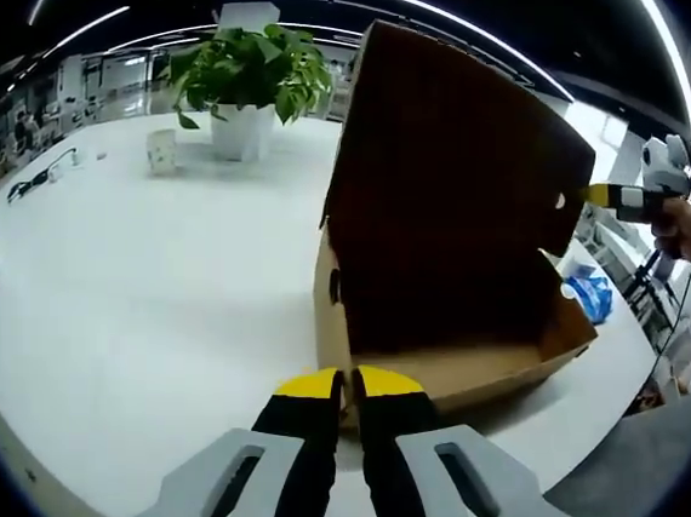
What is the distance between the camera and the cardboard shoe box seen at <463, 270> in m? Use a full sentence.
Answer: The range from the camera to the cardboard shoe box seen at <463, 270> is 0.267 m.
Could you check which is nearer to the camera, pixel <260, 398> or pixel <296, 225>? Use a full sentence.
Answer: In the depth comparison of pixel <260, 398> and pixel <296, 225>, the closer one is pixel <260, 398>.
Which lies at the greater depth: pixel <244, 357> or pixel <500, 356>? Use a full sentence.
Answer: From the camera's viewpoint, the farther of pixel <244, 357> and pixel <500, 356> is pixel <500, 356>.
